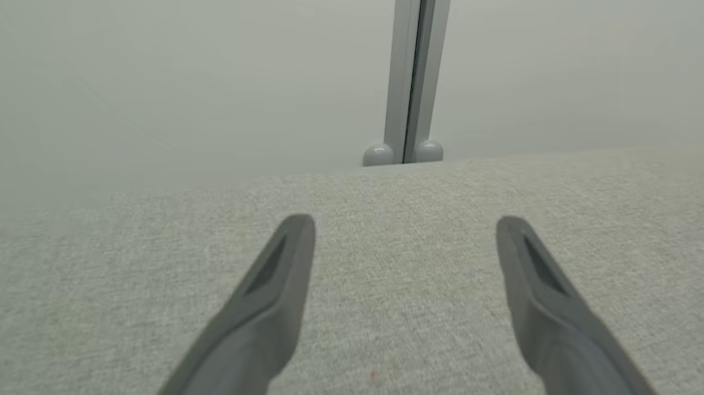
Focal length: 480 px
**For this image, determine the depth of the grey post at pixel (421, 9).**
54.3 cm

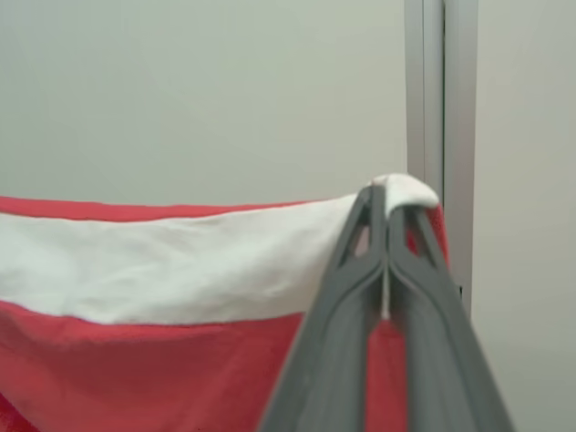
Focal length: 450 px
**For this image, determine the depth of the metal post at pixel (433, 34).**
41.1 cm

